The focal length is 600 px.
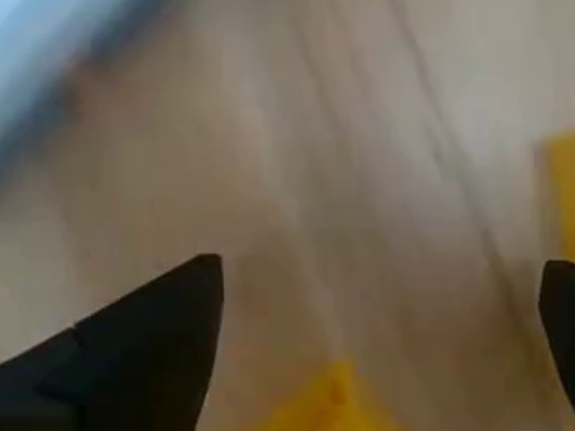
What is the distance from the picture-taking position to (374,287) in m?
0.119

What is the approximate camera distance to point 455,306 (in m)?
0.119

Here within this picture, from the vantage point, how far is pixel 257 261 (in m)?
0.120

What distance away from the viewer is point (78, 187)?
12.2 cm

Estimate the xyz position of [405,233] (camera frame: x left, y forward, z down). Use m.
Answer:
(-0.024, 0.119, 0.004)

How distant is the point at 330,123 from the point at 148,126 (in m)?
0.036

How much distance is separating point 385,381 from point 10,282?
7.6 cm

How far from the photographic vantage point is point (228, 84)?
120mm

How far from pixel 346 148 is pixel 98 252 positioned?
53 mm

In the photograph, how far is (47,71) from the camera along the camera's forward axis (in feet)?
0.341

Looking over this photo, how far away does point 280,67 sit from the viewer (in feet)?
0.392

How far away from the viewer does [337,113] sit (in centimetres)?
11.9

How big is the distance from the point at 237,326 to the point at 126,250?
0.026 m

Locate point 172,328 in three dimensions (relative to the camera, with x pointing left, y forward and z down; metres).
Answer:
(0.015, 0.082, 0.015)

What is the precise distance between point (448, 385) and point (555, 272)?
0.033 meters

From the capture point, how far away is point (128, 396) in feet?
0.231

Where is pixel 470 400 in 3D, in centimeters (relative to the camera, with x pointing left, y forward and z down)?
(-3.6, 11.9, 3.6)
